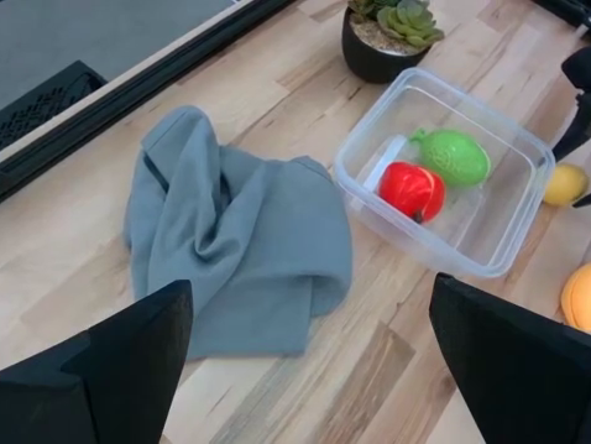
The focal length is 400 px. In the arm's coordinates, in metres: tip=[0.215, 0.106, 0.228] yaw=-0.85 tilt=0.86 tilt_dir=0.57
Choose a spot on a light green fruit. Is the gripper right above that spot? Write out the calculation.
Light green fruit: at (456, 158)
Where the gripper would land: (234, 390)
Error right in the image ≈ 0.203 m
Error up in the image ≈ 0.207 m
Image right, in the arm's axes = (cos(yaw), sin(yaw)) = (cos(-0.85), sin(-0.85)) = (0.660, -0.751)
Image up, in the arm's axes = (-sin(yaw), cos(yaw)) = (0.751, 0.660)
Move = error right × image right + error up × image up = 0.203 × (0.660, -0.751) + 0.207 × (0.751, 0.660) = (0.289, -0.016) m
New position = tip + move = (0.215, 0.106) + (0.289, -0.016) = (0.504, 0.090) m
Length of the move = √(0.289² + (-0.016)²) = 0.289 m
Lined up (within 0.02 m)? 0.289 ≥ 0.02, so no
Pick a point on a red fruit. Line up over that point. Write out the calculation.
Red fruit: at (412, 189)
Where the gripper would land: (234, 390)
Error right in the image ≈ 0.144 m
Error up in the image ≈ 0.160 m
Image right, in the arm's axes = (cos(yaw), sin(yaw)) = (cos(-0.85), sin(-0.85)) = (0.660, -0.751)
Image up, in the arm's axes = (-sin(yaw), cos(yaw)) = (0.751, 0.660)
Move = error right × image right + error up × image up = 0.144 × (0.660, -0.751) + 0.160 × (0.751, 0.660) = (0.215, -0.003) m
New position = tip + move = (0.215, 0.106) + (0.215, -0.003) = (0.430, 0.103) m
Length of the move = √(0.215² + (-0.003)²) = 0.215 m
Lined up already (within 0.02 m)? 0.215 ≥ 0.02, so no
